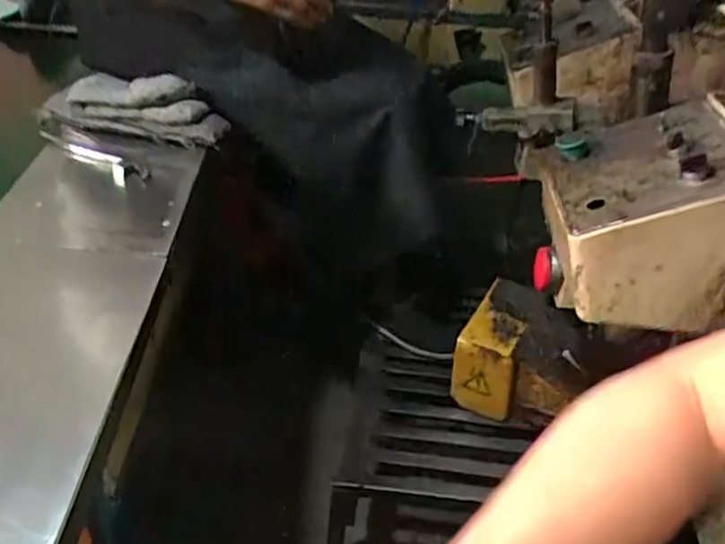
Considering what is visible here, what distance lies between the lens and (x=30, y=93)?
148.7 centimetres

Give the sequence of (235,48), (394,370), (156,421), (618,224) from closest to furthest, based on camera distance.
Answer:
1. (618,224)
2. (235,48)
3. (156,421)
4. (394,370)

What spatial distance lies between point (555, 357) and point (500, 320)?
0.12 metres

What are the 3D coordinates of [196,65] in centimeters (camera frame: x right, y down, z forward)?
(-26.3, -32.7, 110.9)

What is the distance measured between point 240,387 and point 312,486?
20.4cm

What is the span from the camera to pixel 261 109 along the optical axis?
1.10 metres

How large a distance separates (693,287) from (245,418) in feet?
2.31

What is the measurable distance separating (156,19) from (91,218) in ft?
1.14

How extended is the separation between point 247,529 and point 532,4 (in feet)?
4.86

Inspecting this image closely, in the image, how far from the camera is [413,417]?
126.2 centimetres

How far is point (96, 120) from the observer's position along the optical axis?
3.304 ft

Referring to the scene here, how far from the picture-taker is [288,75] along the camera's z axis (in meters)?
0.99

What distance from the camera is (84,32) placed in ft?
3.97

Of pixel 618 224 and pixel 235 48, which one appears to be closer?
pixel 618 224

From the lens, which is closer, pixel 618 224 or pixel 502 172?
pixel 618 224

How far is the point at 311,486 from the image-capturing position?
3.853ft

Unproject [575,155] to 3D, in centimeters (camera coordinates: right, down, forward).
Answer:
(28.5, -15.6, 93.9)

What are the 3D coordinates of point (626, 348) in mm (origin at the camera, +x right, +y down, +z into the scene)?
(472, 137, 1252)

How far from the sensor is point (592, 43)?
134.8 cm

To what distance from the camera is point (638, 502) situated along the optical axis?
0.35 m

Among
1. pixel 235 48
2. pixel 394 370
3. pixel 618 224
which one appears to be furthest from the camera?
pixel 394 370

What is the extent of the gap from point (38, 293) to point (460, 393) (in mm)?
721
